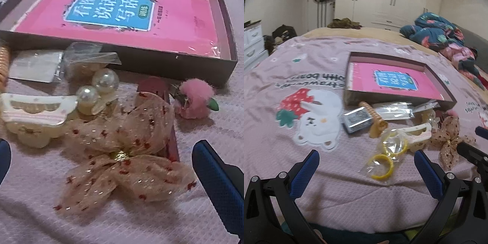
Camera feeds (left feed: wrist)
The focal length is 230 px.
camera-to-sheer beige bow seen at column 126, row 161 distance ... 15.7 cm
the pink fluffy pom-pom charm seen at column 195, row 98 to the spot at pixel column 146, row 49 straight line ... 6.6 cm
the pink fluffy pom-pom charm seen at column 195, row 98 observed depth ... 18.5 cm
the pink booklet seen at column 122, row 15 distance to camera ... 29.2 cm
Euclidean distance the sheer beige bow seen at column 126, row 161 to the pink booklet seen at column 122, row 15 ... 22.2 cm
